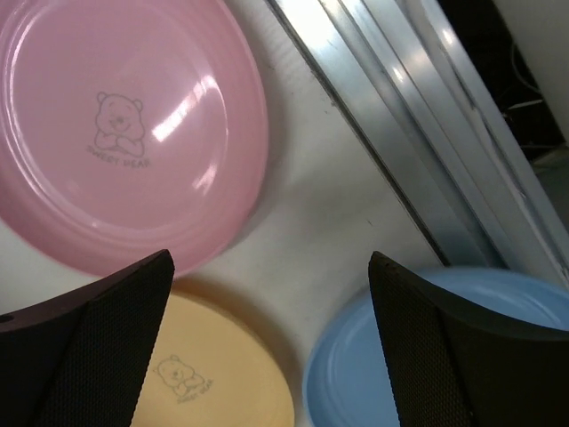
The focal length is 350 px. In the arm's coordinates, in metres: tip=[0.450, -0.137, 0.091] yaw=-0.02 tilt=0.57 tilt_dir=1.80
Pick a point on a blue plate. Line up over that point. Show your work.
Blue plate: pixel (347, 389)
Spot straight below the gripper: (293, 206)
Gap right in the picture ≈ 0.044 m
Gap up in the picture ≈ -0.141 m
Picture right, in the arm's axes = (cos(yaw), sin(yaw)) = (cos(-0.02), sin(-0.02)) = (1.000, -0.020)
Picture up, in the arm's axes = (-sin(yaw), cos(yaw)) = (0.020, 1.000)
Move = gap right * picture right + gap up * picture up = 0.044 * (1.000, -0.020) + (-0.141) * (0.020, 1.000) = (0.041, -0.142) m
New position = tip + move = (0.450, -0.137) + (0.041, -0.142) = (0.491, -0.279) m
Distance to move = sqrt(0.041^2 + (-0.142)^2) = 0.148 m
Already lined up (within 0.02 m)? 0.148 >= 0.02, so no
